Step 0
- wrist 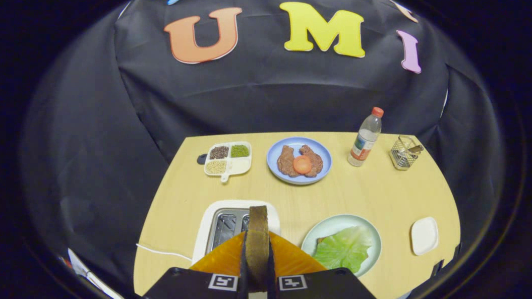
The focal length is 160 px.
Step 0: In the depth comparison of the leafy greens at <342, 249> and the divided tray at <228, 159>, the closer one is the leafy greens.
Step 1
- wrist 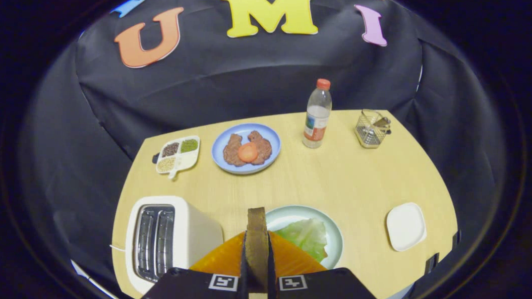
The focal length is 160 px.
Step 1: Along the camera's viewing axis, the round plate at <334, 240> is 0.26m out.
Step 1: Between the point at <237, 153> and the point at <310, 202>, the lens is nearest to the point at <310, 202>.
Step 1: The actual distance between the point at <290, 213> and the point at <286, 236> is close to 0.06m.
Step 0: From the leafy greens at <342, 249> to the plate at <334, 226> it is 0.07m.
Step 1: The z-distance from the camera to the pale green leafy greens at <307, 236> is 0.28m.
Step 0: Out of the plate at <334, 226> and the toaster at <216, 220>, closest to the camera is the toaster.
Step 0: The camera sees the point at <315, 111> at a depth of 0.71m.
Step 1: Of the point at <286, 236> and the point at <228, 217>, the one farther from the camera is the point at <228, 217>.
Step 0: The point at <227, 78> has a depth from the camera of 0.59m.
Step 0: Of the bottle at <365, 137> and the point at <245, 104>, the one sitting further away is the point at <245, 104>.
